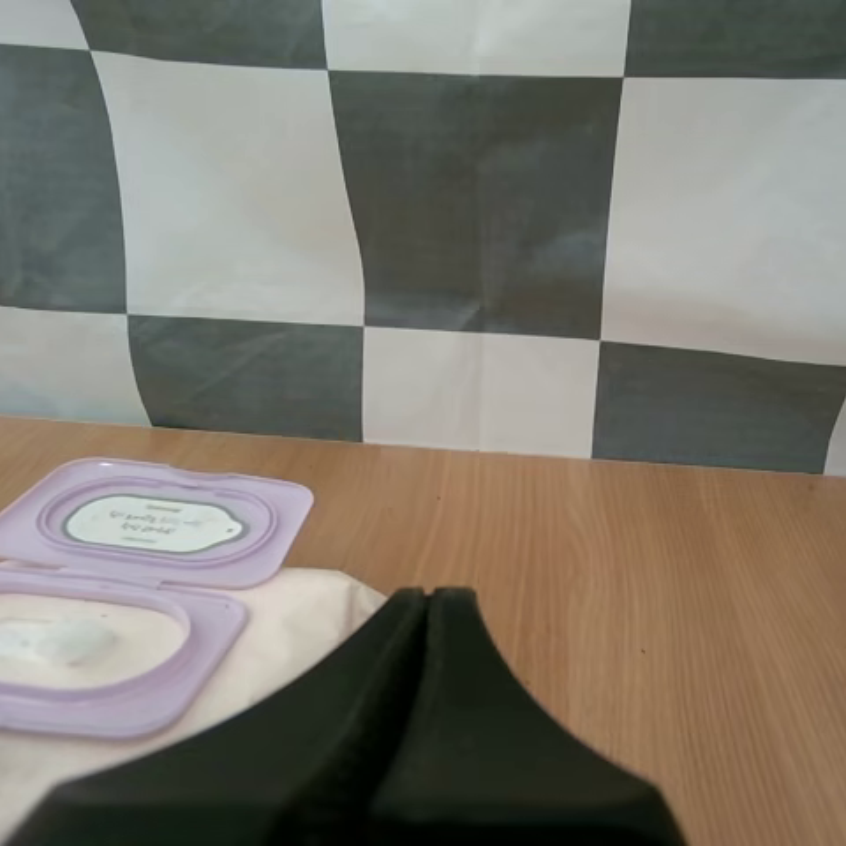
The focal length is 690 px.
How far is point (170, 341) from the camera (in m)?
0.454
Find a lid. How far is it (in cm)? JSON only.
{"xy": [129, 520], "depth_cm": 26.8}
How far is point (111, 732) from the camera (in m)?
0.183
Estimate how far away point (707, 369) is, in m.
0.432
